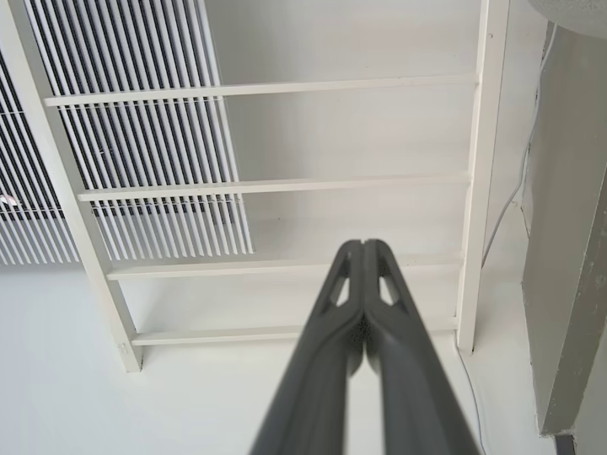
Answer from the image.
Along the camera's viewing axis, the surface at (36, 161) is 1.078 m out.
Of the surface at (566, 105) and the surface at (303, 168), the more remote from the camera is the surface at (303, 168).
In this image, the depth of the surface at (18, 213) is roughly 1.163 m.
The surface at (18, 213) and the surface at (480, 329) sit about 1.248 m from each other.
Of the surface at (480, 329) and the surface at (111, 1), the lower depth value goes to the surface at (111, 1).
